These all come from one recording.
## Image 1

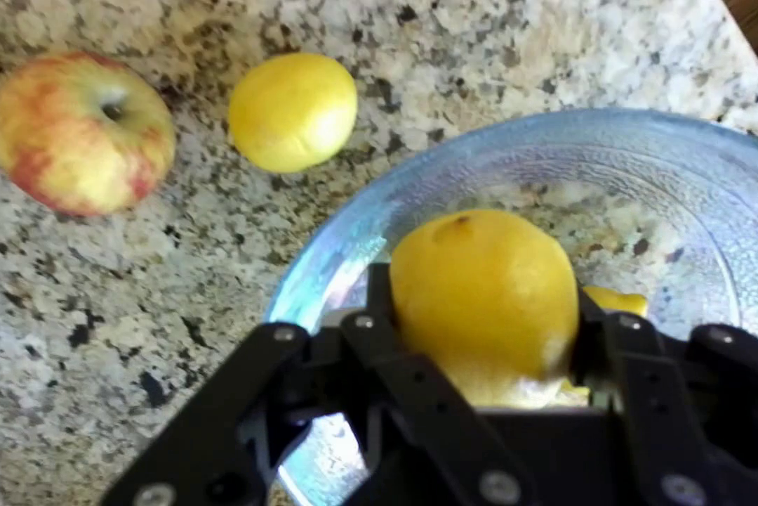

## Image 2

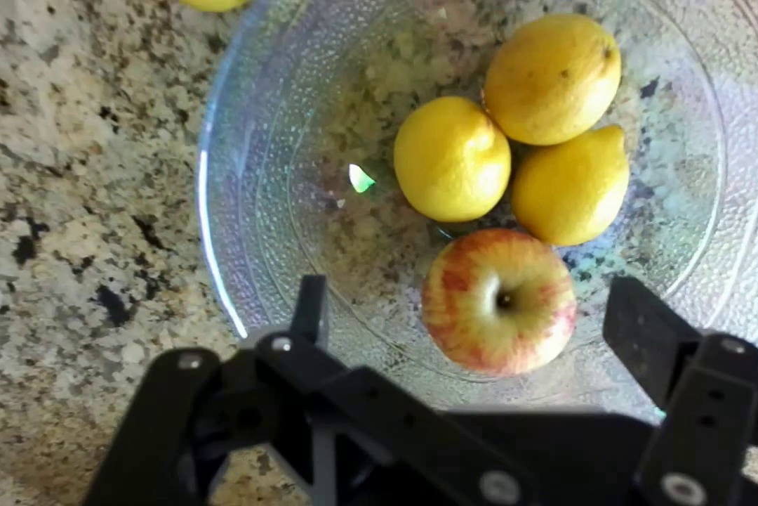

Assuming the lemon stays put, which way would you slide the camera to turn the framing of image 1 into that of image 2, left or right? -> left
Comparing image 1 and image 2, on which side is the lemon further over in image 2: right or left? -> right
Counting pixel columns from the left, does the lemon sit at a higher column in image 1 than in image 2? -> no
